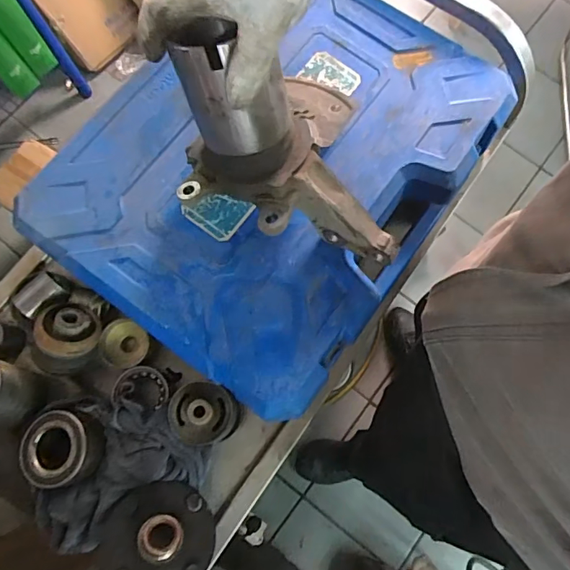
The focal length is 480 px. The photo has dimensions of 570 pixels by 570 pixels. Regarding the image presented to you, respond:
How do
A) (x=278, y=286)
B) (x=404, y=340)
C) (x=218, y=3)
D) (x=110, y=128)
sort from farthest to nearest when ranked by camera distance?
(x=404, y=340) > (x=110, y=128) > (x=278, y=286) > (x=218, y=3)

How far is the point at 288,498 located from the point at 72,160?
3.337 feet

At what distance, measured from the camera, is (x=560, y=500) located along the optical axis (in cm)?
24.7

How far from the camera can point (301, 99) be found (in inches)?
19.78

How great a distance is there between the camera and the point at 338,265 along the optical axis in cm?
52.5

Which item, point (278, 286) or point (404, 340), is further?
point (404, 340)

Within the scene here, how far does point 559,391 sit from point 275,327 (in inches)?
12.14

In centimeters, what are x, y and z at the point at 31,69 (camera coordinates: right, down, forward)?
(-72.1, -61.6, 140.3)

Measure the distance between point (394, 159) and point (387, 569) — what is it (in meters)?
1.04

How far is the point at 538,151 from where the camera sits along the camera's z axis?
1464 mm

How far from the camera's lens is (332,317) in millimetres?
510

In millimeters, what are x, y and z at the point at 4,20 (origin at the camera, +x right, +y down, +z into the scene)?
(-720, -683, 1268)

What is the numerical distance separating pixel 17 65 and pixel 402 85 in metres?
1.24

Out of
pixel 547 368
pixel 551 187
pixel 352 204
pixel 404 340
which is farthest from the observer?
pixel 404 340

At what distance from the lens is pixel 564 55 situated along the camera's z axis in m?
1.53

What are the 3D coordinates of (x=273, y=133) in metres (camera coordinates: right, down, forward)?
(-0.010, -0.135, 0.426)

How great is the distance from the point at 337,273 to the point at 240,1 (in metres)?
0.28

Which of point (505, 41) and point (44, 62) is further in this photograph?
point (44, 62)

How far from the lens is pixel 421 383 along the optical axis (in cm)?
62.9

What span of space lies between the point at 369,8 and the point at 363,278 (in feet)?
1.20

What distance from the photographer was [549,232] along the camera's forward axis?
25.3 cm

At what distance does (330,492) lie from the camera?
1.27m

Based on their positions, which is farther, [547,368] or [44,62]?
[44,62]
